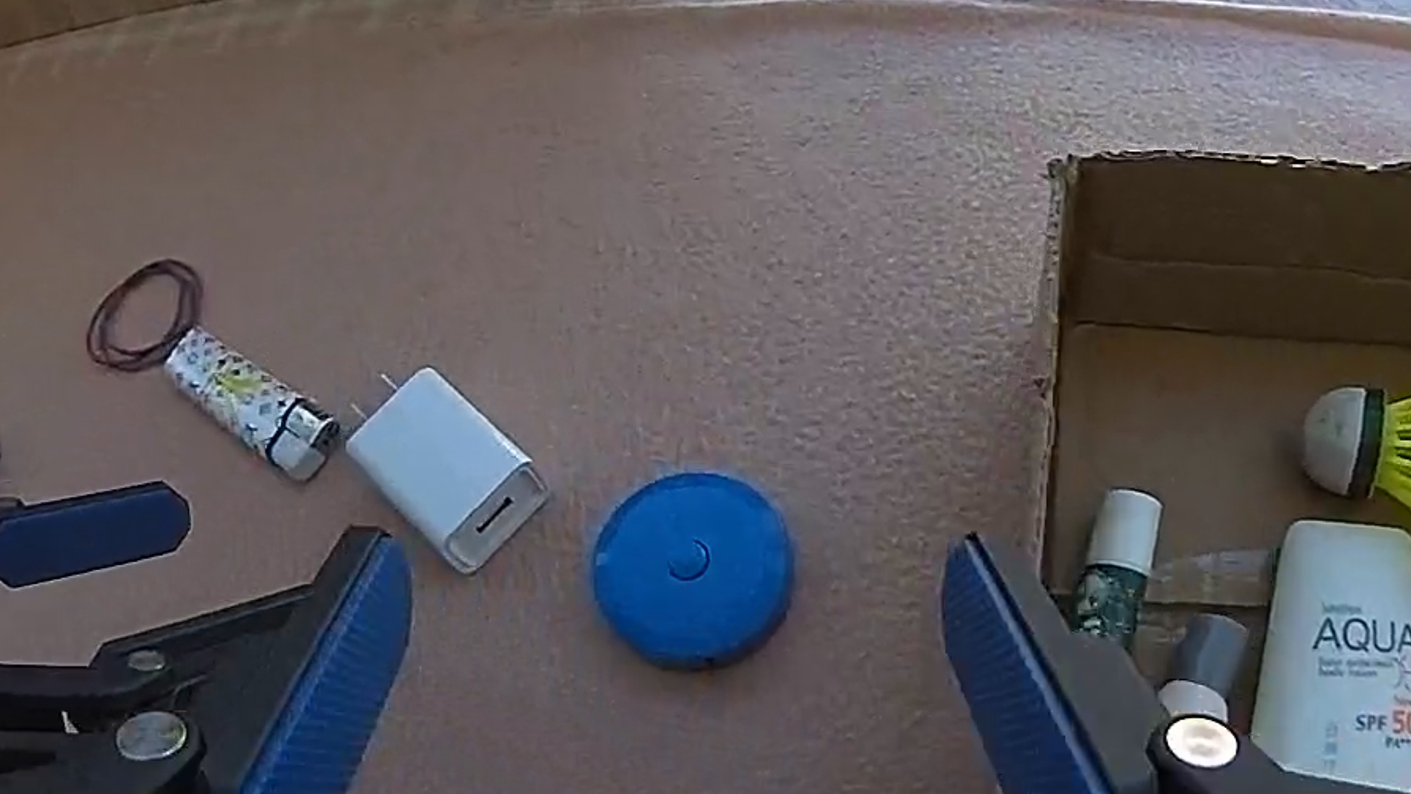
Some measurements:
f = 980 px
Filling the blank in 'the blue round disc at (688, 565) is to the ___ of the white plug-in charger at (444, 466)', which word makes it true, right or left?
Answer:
right
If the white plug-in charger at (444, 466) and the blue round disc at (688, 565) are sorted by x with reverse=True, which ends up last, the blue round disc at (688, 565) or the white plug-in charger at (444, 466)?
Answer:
the white plug-in charger
